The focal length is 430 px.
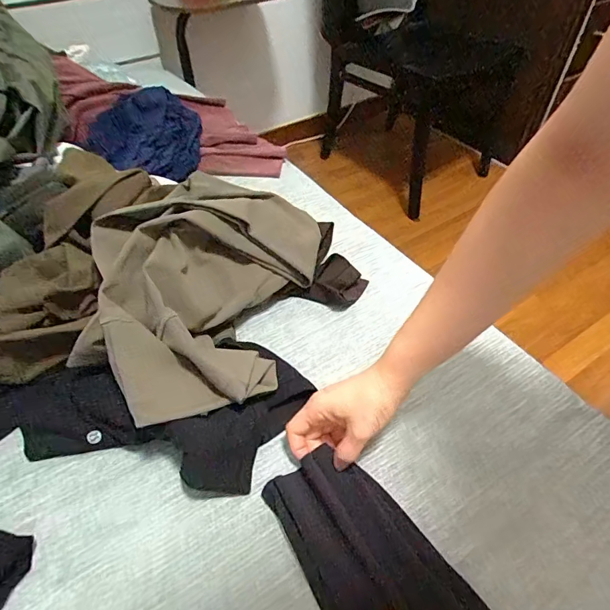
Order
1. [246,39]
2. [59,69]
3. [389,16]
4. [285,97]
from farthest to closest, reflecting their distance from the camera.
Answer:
[285,97] > [389,16] > [246,39] > [59,69]

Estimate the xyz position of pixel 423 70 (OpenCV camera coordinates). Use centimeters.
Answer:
(42.8, -85.1, 155.6)

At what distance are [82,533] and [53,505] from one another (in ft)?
0.147

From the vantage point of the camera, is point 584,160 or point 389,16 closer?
point 584,160

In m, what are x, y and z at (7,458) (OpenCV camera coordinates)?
(-0.311, 0.161, 0.450)

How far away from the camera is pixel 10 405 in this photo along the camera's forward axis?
18.87 inches

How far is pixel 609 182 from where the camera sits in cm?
29.2

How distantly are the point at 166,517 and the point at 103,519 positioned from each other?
6.0 cm

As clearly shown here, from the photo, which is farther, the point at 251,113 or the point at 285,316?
the point at 251,113

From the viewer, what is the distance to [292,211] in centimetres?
61.7

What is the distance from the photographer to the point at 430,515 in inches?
16.11

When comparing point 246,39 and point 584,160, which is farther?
point 246,39

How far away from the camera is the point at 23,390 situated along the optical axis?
1.592ft

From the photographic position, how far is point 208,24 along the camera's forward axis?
1067 mm

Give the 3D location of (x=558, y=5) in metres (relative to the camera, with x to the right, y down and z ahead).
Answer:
(0.822, -0.969, 1.392)

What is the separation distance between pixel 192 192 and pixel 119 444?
30.8 centimetres

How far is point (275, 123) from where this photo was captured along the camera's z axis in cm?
169.3

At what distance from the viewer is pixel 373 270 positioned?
63.5cm

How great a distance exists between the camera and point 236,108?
1475 mm

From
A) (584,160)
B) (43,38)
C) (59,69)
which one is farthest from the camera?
(43,38)

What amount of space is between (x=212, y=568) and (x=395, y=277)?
425mm

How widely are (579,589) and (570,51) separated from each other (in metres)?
1.626

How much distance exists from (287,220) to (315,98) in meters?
1.333
